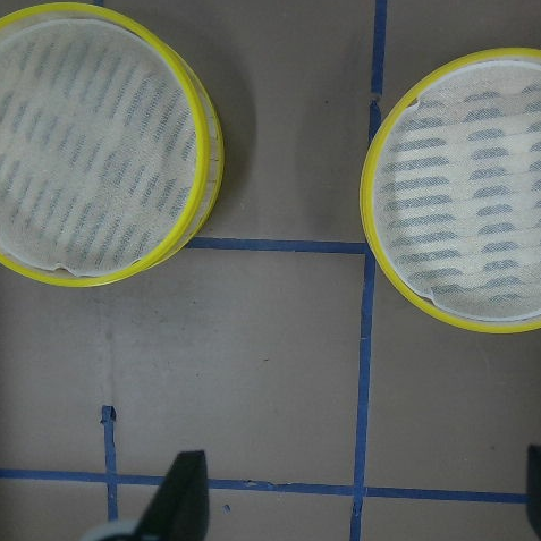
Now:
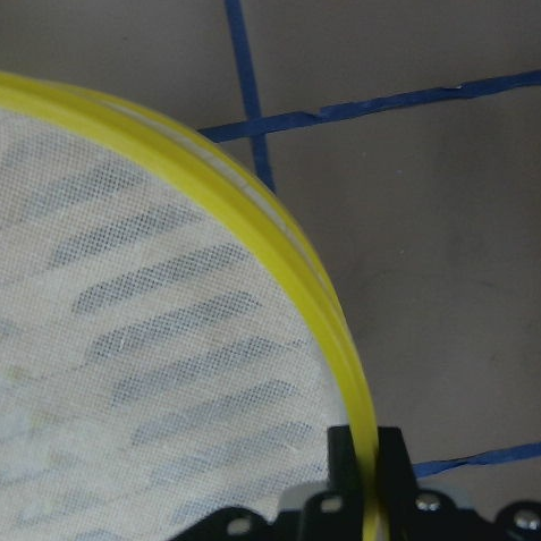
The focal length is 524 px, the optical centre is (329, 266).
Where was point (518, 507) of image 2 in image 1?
on the gripper
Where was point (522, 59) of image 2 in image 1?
out of view
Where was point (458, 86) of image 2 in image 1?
out of view
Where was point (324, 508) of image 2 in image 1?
on the gripper
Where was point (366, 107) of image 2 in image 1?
out of view
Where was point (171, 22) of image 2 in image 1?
out of view
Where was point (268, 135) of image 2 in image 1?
out of view
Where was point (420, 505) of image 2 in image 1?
on the gripper
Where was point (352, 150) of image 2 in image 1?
out of view
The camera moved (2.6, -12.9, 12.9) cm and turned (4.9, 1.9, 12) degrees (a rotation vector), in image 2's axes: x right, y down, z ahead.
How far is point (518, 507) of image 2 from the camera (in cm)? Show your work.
Match in image 1: it moves with the camera, so can't triangulate
Depth by eye ≈ 10.8 cm
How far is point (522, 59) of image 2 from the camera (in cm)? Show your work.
Match in image 1: out of view, so can't triangulate
Depth by eye ≈ 33.0 cm
